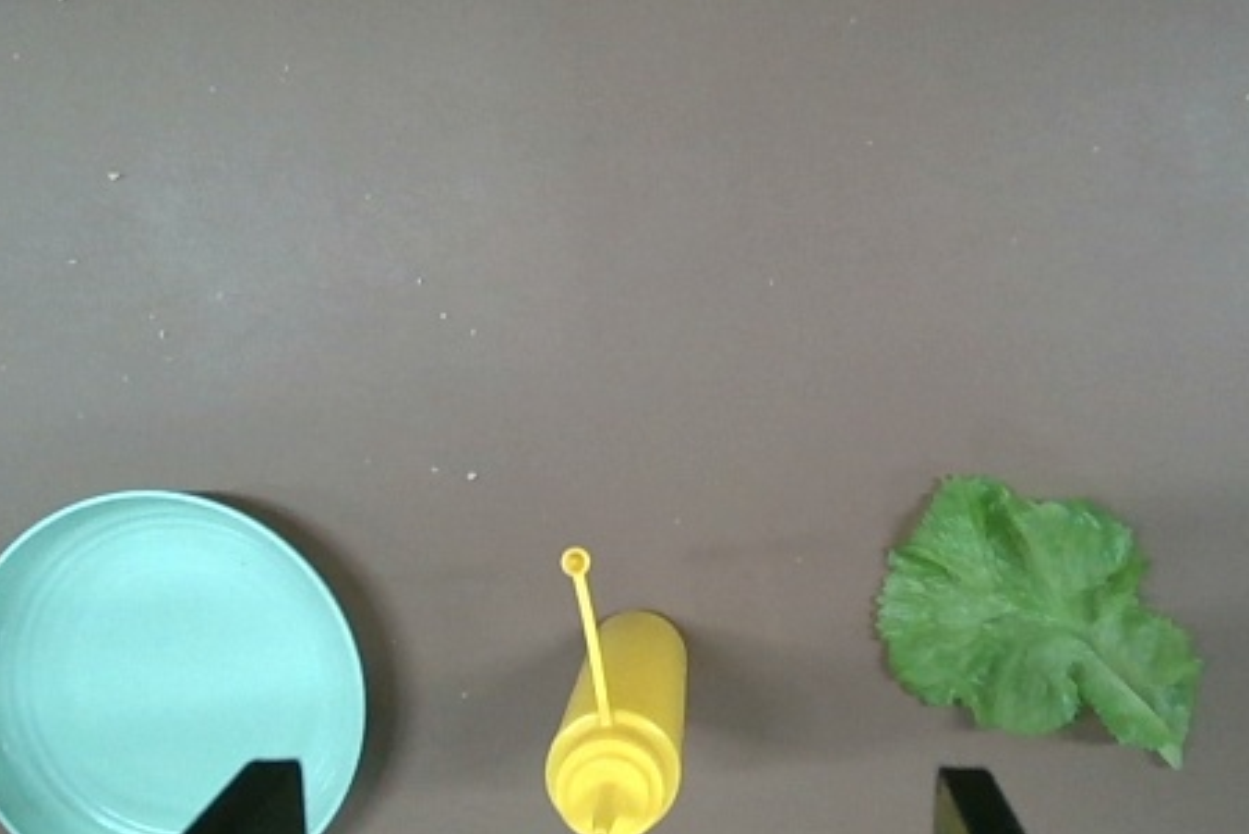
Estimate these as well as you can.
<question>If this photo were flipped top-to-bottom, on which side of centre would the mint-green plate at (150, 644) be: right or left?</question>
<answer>left</answer>
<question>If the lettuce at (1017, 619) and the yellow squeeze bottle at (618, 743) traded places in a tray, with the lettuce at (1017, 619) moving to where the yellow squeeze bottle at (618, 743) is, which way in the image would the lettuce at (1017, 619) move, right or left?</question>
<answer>left</answer>
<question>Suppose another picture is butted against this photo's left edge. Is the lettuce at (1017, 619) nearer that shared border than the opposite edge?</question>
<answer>no</answer>
